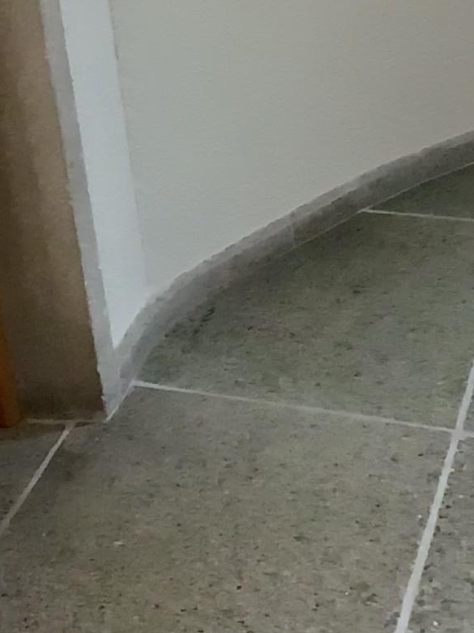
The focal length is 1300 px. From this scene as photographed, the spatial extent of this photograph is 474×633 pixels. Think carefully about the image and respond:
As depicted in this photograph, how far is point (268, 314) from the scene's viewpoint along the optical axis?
262 centimetres

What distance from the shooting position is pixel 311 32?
265cm

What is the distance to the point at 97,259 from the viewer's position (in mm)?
2287

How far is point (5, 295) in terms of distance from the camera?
224 cm

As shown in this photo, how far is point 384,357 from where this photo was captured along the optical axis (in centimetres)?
247

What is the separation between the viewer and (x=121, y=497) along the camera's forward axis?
2206mm

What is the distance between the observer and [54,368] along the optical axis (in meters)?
2.32

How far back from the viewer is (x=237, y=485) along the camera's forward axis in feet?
7.25
